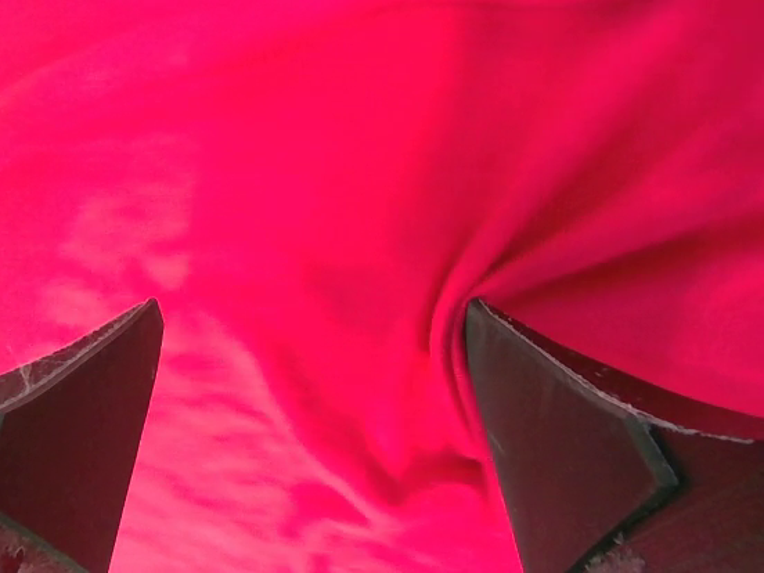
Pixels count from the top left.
distance camera to the red cloth at (313, 130) - 16.0 cm.
